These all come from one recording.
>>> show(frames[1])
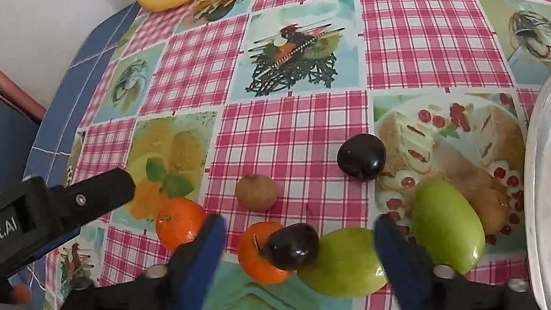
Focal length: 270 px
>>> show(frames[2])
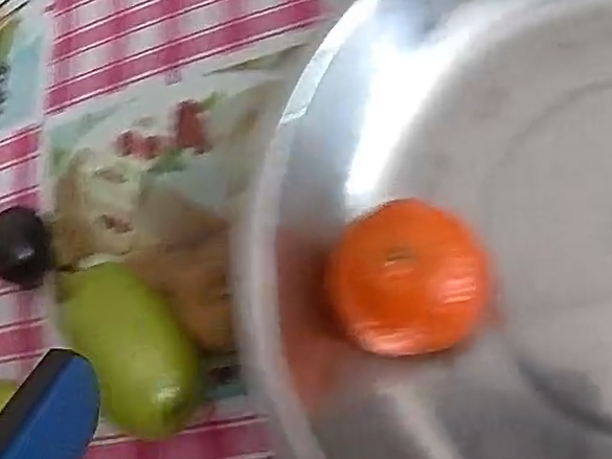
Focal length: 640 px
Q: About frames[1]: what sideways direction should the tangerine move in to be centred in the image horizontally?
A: right
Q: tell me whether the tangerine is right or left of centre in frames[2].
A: right
